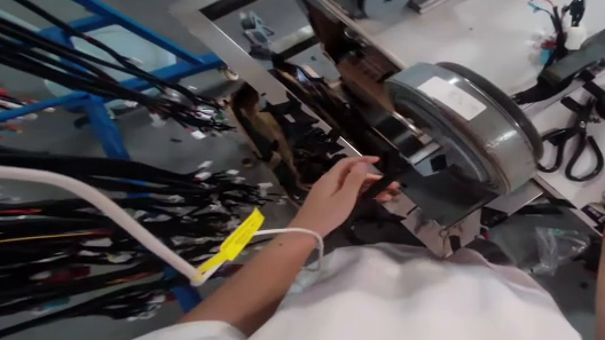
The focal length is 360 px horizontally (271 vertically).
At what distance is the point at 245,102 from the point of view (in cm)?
114.8

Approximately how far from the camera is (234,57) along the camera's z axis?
25.77 inches

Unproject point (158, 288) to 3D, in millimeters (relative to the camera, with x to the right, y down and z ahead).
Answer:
(-307, 366, 1054)

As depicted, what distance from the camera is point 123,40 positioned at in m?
1.693

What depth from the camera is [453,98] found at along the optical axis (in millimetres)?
312

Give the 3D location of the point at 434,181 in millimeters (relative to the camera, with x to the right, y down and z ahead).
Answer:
(496, 64, 1346)

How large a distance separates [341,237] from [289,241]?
185 mm

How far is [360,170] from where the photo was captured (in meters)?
0.420

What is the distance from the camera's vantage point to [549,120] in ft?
1.455

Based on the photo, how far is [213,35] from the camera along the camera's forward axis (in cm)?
67.8

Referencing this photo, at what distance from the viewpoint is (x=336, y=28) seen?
30.15 inches

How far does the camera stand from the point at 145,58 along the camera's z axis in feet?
5.684

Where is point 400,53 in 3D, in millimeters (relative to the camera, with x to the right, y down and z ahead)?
(143, -238, 538)
